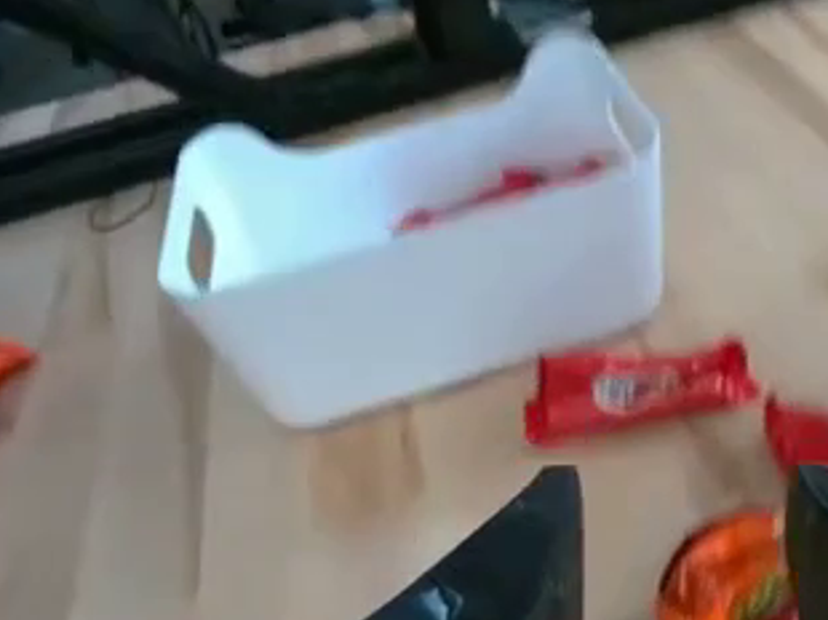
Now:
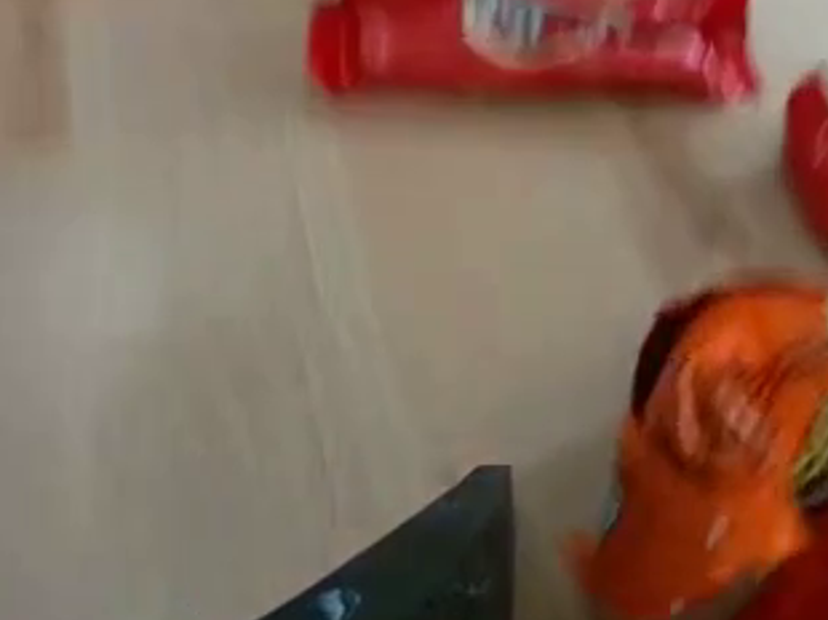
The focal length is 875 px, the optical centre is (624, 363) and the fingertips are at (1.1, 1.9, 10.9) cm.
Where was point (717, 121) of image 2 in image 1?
[733, 417]
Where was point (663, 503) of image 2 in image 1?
out of view
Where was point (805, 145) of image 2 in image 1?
[772, 430]
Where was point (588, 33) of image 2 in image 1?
[656, 390]
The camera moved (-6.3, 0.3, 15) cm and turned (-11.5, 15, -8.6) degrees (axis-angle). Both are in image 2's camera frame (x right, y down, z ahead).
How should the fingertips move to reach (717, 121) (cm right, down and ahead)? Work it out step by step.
Same point in image 1: (733, 417)
Lens distortion: small
Without the rotation = (733, 417) rotated by (11.5, -15, 8.6) degrees = (507, 239)
Shift in x = 507 - 717 = -210 px
Pixels from centre = 507 - 624 = -117 px
Depth = (focal length · move right - pixels from centre · move ahead) / shift = (875 · (-6.3) - (-117) · 15) / (-210) = (-5512.5 - (-1755)) / (-210) = -3757.5 / (-210) = 17.9 cm
Right of the camera = (x - centre x) · depth / focal length = (717 - 624) · 17.9 / 875 = 1.9 cm
Down from the camera = (y - centre y) · depth / focal length = (121 - 363) · 17.9 / 875 = -5.0 cm
From the fingertips = (right, down, depth) - fingertips = (1.9, -5.0, 17.9) - (1.1, 1.9, 10.9) = (0.8, -6.9, 7.0) cm
Between the fingers? no
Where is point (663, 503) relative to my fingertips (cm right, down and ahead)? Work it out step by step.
Same point in image 1: out of view, so can't triangulate
Estimated depth ≈ 9.7 cm
Right of the camera = (x - centre x) · depth / focal length = (663 - 624) · 9.7 / 875 = 0.4 cm
Down from the camera = (y - centre y) · depth / focal length = (503 - 363) · 9.7 / 875 = 1.6 cm
From the fingertips = (right, down, depth) - fingertips = (0.4, 1.6, 9.7) - (1.1, 1.9, 10.9) = (-0.7, -0.3, -1.2) cm
Between the fingers? yes
